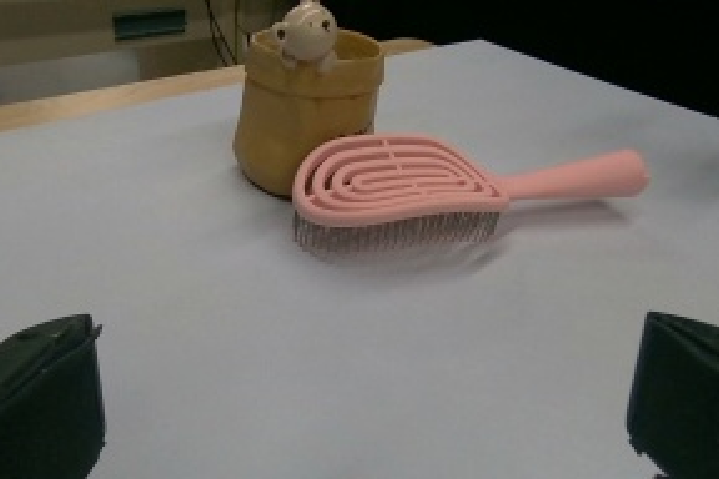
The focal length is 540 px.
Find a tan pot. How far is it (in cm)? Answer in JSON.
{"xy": [305, 106], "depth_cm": 28.4}
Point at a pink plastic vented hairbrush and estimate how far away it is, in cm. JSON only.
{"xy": [390, 190], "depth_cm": 27.3}
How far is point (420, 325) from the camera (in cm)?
24.5
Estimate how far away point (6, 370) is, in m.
0.072
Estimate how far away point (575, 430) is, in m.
0.206
